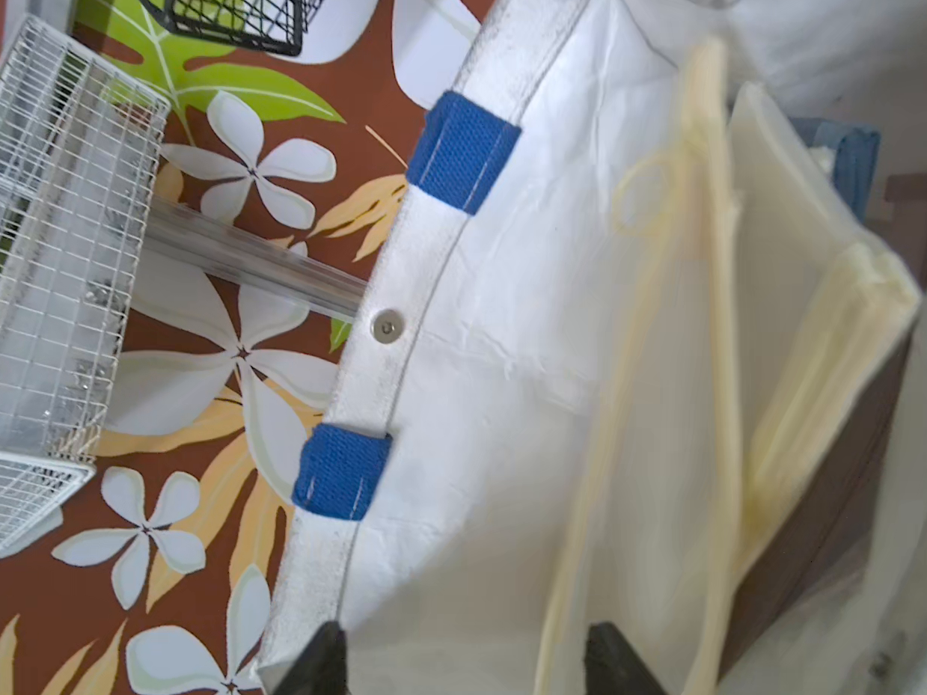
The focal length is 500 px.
remaining end effector advance to the white canvas bag located at (488, 393) = 164 millimeters
the white canvas bag located at (488, 393) offset left or right of the jaws = right: 12 millimeters
